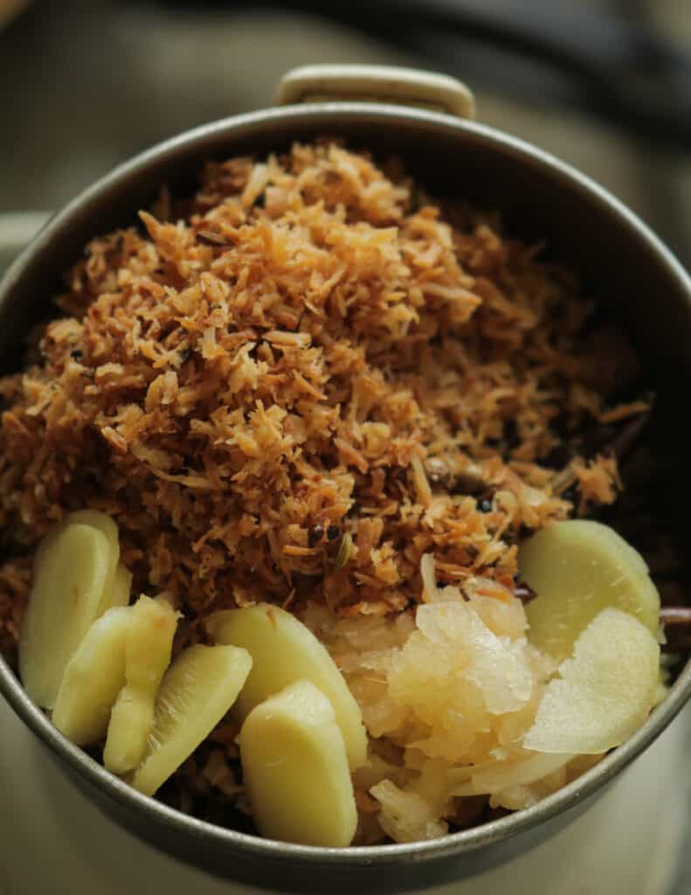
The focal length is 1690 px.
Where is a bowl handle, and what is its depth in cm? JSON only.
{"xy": [376, 87], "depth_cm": 29.0}
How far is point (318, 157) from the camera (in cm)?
28.5
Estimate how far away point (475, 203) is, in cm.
29.8
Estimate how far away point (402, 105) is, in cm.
29.3
